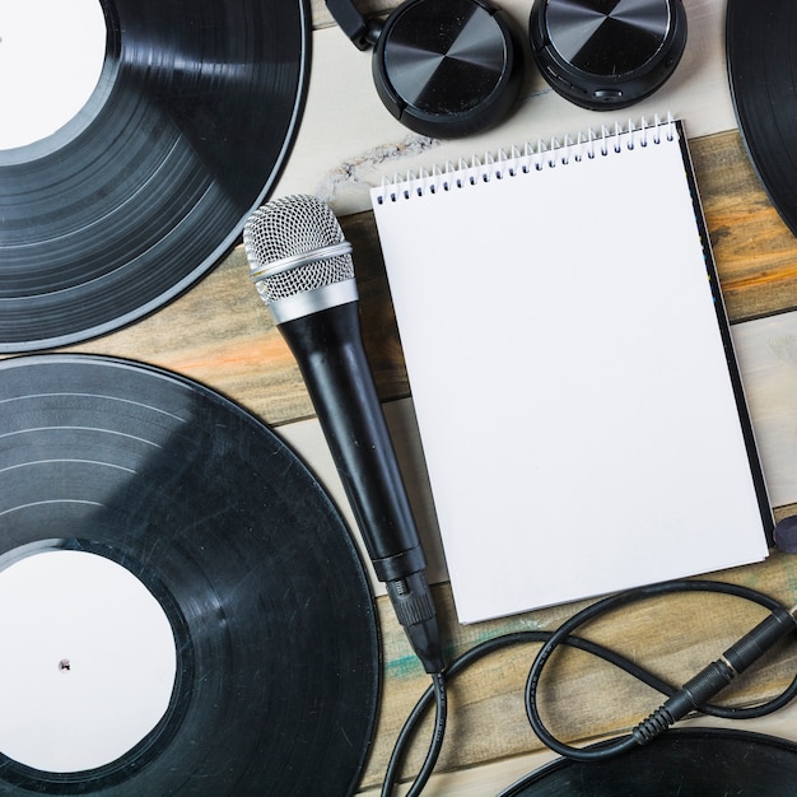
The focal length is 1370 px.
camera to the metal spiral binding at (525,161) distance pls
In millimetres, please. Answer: approximately 661 millimetres
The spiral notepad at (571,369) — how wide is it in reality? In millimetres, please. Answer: approximately 154 millimetres
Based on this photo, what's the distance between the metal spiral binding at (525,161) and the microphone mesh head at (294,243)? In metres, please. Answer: approximately 0.128 metres
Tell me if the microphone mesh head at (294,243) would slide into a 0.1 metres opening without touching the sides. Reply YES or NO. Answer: YES
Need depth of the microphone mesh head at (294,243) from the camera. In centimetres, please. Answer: approximately 60.8 centimetres
